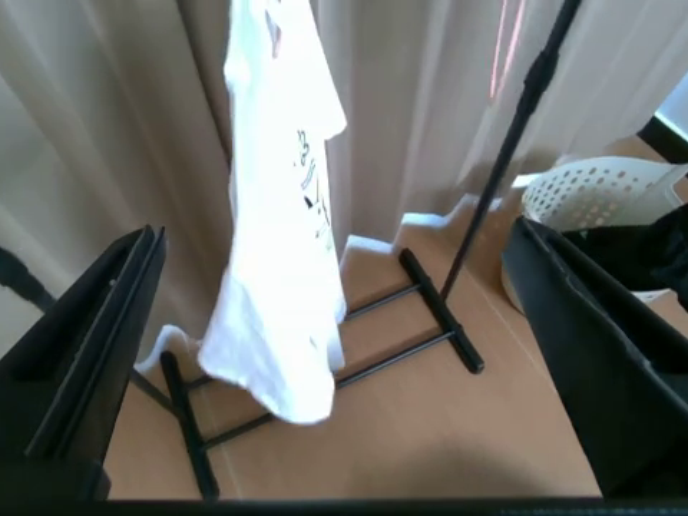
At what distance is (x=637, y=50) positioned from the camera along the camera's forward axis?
121.8 cm

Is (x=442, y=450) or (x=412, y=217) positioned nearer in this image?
(x=442, y=450)

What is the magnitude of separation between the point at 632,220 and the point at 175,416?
4.246 feet

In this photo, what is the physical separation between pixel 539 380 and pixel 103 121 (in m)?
1.17

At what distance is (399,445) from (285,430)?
0.944 ft

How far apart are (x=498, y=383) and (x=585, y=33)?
0.85 m

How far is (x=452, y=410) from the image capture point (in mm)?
1220

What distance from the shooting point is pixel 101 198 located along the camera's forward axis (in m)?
0.77

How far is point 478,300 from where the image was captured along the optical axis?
4.524ft

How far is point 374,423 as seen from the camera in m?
1.20

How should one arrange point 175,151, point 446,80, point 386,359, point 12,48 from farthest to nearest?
point 386,359 → point 446,80 → point 175,151 → point 12,48

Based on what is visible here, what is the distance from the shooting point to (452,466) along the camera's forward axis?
114.8 centimetres

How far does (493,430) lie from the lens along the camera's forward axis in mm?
1192

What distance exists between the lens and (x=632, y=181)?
1248 mm

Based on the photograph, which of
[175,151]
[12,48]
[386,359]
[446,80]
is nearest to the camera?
[12,48]

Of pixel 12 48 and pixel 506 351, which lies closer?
pixel 12 48

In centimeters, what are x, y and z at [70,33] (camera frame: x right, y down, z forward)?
(-34.3, -28.3, 55.4)

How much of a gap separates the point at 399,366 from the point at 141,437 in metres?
0.72

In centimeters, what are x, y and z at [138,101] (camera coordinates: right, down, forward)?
(-32.3, -24.7, 70.3)

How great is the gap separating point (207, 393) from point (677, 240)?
117.6 centimetres

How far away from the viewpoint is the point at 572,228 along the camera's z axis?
1.43 m

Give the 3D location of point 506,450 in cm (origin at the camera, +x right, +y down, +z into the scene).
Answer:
(39.4, 47.0, 116.7)
